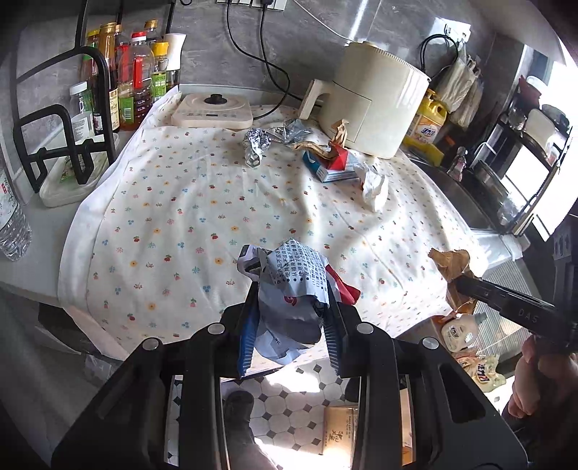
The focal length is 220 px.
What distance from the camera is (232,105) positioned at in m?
0.450

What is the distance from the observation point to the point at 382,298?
0.234 metres

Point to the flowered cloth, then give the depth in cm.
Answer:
(202, 202), 25.9 cm

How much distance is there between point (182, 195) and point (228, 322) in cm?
22.1

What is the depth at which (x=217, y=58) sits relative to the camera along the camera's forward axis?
1.433ft

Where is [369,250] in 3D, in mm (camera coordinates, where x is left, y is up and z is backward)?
(-104, -25, -270)

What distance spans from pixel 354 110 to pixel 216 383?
0.499 meters

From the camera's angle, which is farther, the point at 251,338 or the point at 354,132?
the point at 354,132

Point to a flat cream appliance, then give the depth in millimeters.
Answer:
[213, 114], 395 millimeters

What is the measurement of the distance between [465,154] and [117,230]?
3.219 ft

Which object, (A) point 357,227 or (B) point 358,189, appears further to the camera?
(B) point 358,189

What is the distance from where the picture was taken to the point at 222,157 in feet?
1.102

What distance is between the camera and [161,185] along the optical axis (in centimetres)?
26.0

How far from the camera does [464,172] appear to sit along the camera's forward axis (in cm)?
63.9

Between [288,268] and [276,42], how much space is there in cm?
62.4

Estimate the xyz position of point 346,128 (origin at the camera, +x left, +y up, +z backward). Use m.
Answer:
(-0.129, 0.228, -0.444)

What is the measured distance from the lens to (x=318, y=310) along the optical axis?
96 millimetres

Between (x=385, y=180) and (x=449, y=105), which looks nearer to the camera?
(x=385, y=180)

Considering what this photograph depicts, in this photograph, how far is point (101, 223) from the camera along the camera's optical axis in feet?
0.600
